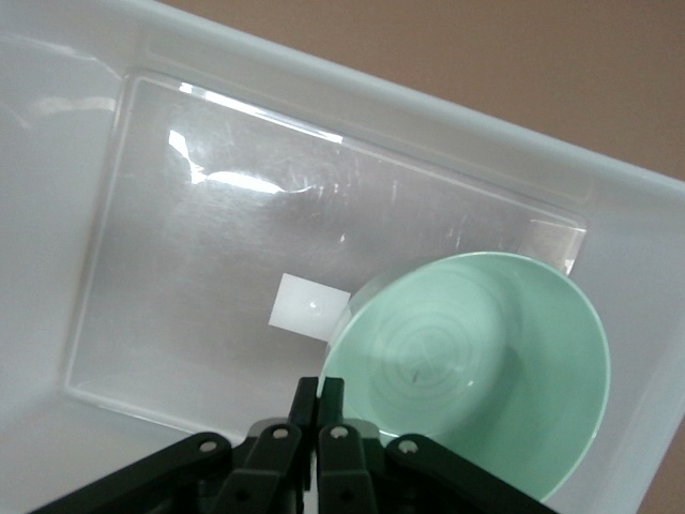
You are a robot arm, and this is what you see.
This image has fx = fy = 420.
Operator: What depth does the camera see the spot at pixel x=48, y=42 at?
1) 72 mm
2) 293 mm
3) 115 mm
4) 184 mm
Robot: 4
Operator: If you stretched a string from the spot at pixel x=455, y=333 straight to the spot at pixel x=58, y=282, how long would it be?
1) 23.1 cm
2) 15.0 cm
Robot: 1
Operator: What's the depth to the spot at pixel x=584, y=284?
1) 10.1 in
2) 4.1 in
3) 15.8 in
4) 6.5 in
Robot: 1
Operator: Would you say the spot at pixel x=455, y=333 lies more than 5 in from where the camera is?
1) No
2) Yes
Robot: 2
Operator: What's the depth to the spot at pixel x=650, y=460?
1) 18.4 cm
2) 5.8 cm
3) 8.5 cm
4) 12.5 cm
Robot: 1
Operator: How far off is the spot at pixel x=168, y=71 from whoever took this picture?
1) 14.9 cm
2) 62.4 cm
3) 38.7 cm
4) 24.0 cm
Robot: 4
